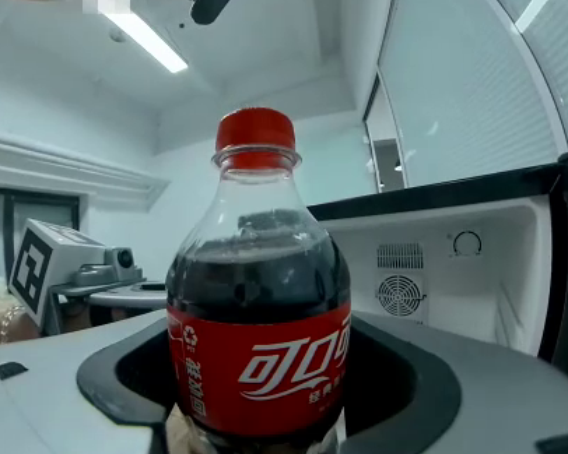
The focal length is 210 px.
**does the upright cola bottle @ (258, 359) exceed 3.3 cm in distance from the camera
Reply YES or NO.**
YES

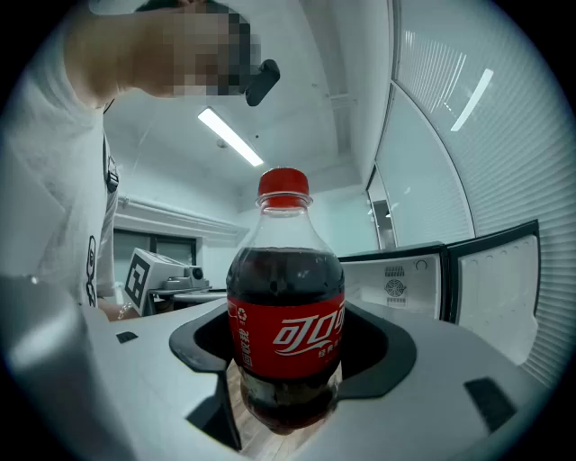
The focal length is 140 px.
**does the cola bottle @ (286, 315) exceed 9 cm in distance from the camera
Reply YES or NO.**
NO

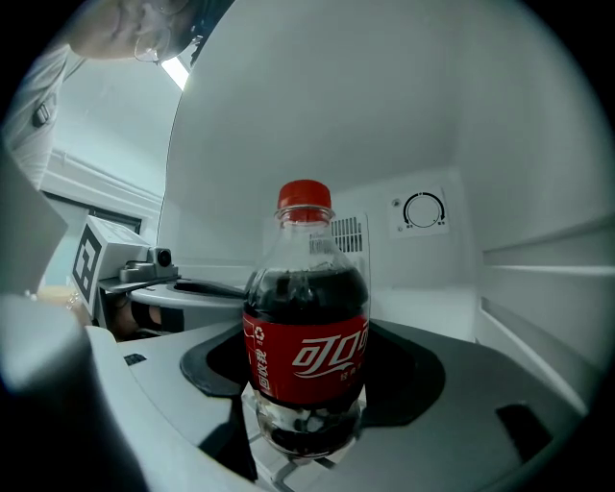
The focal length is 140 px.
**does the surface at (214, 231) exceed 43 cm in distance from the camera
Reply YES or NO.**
NO

